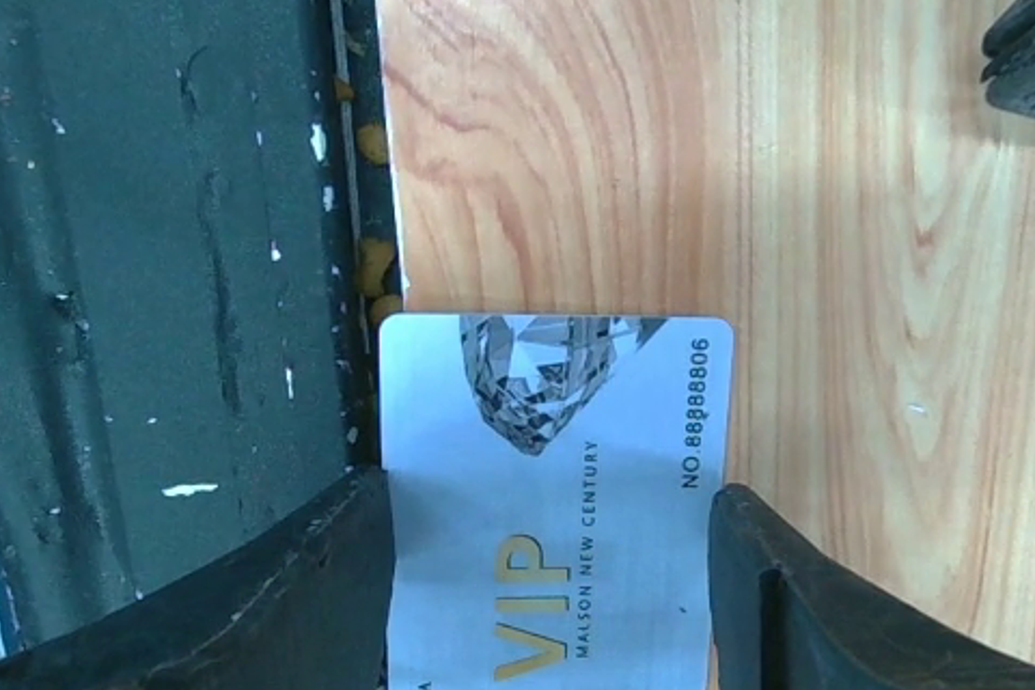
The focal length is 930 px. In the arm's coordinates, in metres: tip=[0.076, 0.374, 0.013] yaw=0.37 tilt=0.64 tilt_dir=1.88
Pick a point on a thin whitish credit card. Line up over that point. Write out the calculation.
Thin whitish credit card: at (555, 415)
Going straight down, the gripper lands at: (551, 494)
Gap right in the picture ≈ 0.001 m
Gap up in the picture ≈ 0.014 m
Picture right, in the arm's axes = (cos(yaw), sin(yaw)) = (cos(0.37), sin(0.37)) = (0.932, 0.362)
Picture up, in the arm's axes = (-sin(yaw), cos(yaw)) = (-0.362, 0.932)
Move = gap right × picture right + gap up × picture up = 0.001 × (0.932, 0.362) + 0.014 × (-0.362, 0.932) = (-0.004, 0.013) m
Goal = tip + move = (0.076, 0.374) + (-0.004, 0.013) = (0.072, 0.387) m
Length of the move = √((-0.004)² + 0.013²) = 0.014 m
Lined up before moving (within 0.02 m)? 0.014 < 0.02, so yes
